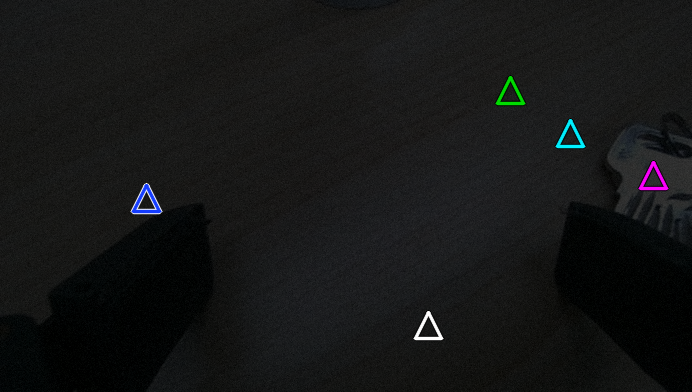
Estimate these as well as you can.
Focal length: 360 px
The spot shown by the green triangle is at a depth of 12 cm.
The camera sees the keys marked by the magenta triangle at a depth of 10 cm.
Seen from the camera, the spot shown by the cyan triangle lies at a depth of 12 cm.
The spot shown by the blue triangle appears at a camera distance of 11 cm.
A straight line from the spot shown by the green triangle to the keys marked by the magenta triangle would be 5 cm long.
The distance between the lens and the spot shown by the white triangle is 9 cm.
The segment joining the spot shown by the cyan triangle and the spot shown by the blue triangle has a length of 14 cm.
